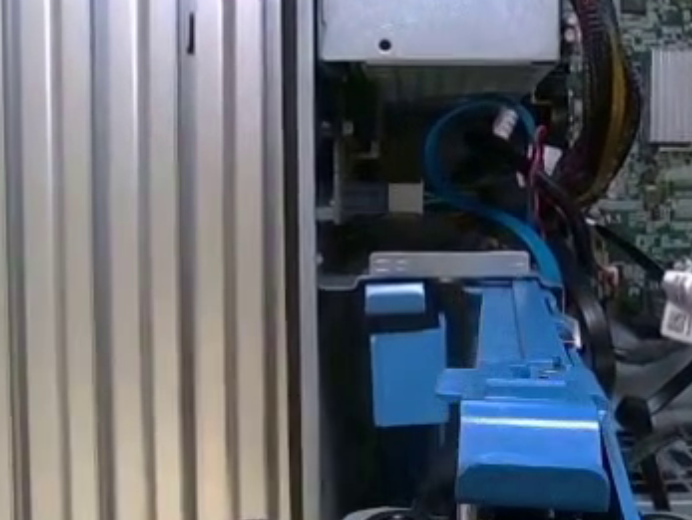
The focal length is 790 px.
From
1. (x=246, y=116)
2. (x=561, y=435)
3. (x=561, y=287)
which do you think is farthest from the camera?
(x=246, y=116)

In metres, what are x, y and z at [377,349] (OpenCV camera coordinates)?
(0.009, 0.024, 0.217)

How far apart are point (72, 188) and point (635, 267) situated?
0.260 m

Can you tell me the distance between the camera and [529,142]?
26.2 cm

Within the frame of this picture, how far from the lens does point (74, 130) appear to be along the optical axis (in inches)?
14.93

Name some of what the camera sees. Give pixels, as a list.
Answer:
- blue data cable [509, 222]

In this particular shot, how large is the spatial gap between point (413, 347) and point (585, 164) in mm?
111

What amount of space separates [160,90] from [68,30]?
0.162 ft

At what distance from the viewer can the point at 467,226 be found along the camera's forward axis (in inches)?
10.80

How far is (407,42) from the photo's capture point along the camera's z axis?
0.201 m

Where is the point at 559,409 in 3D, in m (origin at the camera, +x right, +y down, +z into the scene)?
(0.031, 0.022, 0.114)

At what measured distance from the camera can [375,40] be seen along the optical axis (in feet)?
0.662

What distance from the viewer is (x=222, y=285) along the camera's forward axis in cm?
38.0

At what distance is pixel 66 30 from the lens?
1.235 ft

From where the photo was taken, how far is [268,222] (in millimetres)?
376

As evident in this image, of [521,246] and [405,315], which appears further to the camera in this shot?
[521,246]

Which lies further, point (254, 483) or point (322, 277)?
point (254, 483)

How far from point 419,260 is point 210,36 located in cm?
20.4
